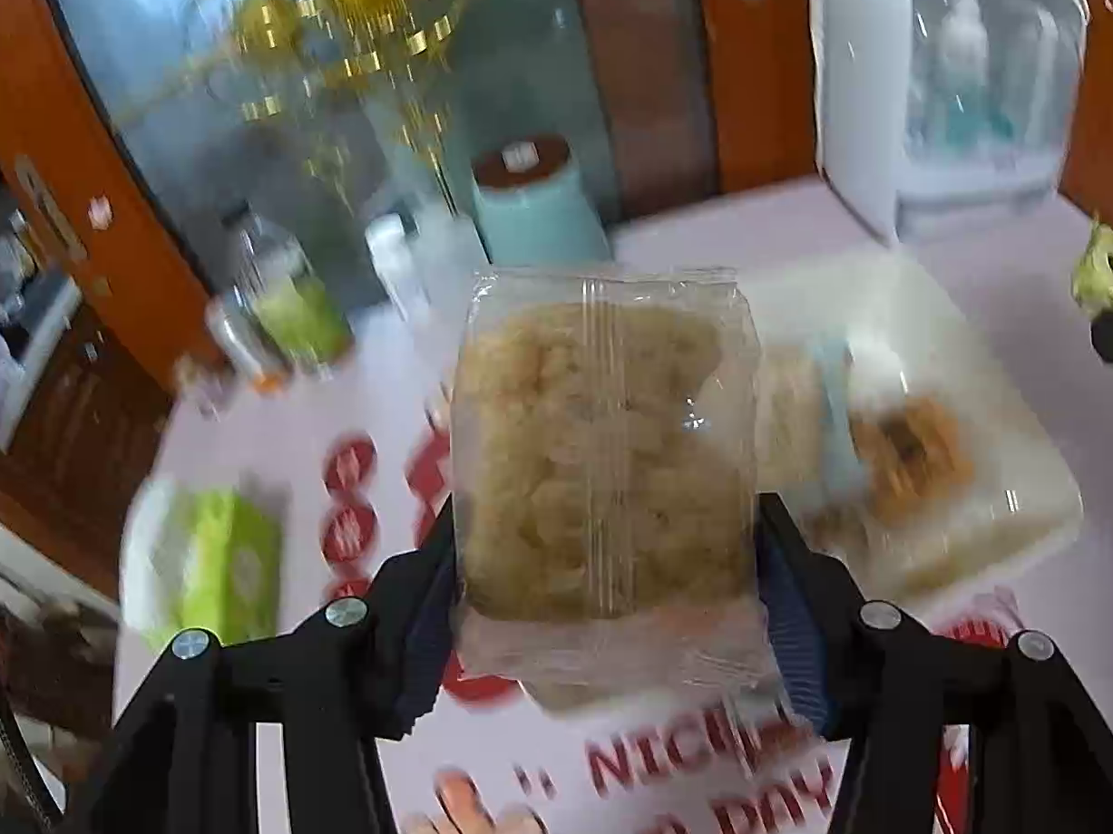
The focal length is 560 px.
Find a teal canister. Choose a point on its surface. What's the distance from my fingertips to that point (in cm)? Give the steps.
Where the fingertips would meet: at (604, 510), depth: about 13.1 cm
Teal canister: at (536, 215), depth: about 44.9 cm
Forward = object depth - fingertip depth = 44.9 - 13.1 = 31.8 cm
Right of the fingertips: about -5.7 cm
Down from the fingertips: about -15.9 cm
Total distance = sqrt(forward^2 + right^2 + down^2) = sqrt(31.8^2 + (-5.7)^2 + (-15.9)^2) = 36.0 cm
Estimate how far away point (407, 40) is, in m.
0.417
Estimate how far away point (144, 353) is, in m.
0.543
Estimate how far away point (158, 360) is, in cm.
55.3
